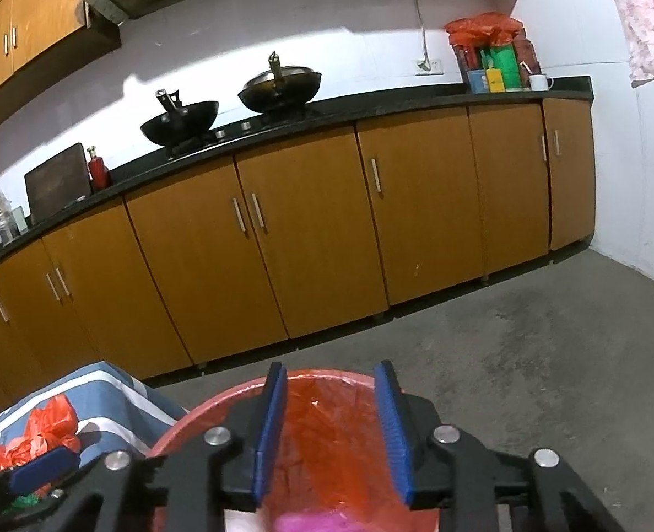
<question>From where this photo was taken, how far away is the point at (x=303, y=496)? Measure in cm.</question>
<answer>36.8 cm</answer>
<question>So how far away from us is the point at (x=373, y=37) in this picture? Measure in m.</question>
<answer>1.360 m</answer>
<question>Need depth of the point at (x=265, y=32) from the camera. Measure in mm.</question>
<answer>1279 mm</answer>
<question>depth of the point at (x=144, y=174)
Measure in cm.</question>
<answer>89.2 cm</answer>
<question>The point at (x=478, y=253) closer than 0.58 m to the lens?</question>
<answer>nope</answer>
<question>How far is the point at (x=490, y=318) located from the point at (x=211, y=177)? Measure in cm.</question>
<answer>104.0 cm</answer>
